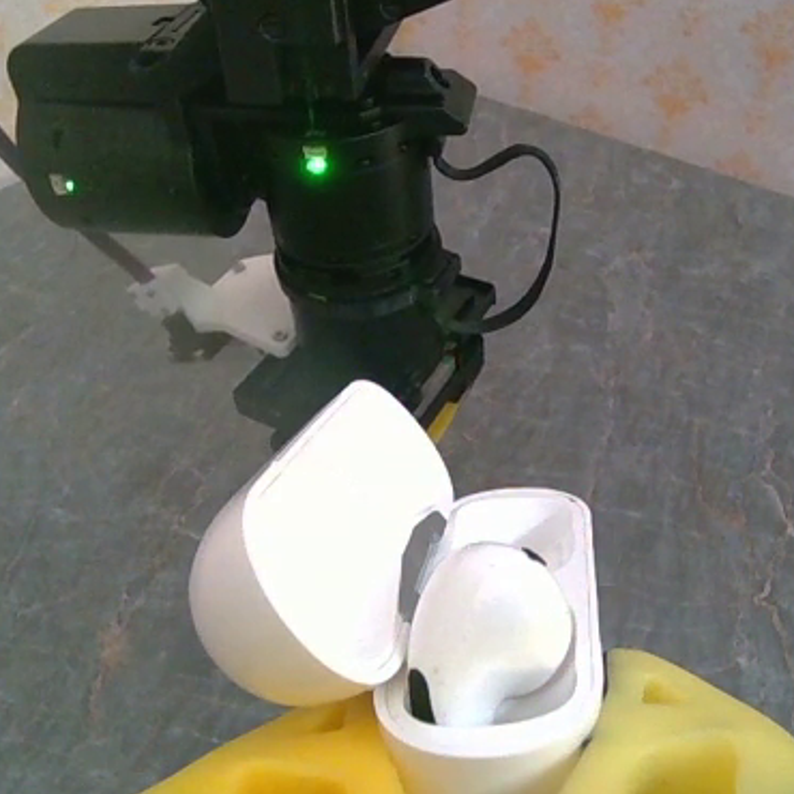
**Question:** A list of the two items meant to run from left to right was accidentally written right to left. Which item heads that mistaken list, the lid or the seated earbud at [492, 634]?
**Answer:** The seated earbud.

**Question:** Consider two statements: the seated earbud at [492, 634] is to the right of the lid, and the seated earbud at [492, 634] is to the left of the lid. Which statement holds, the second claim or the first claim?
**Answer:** The first claim.

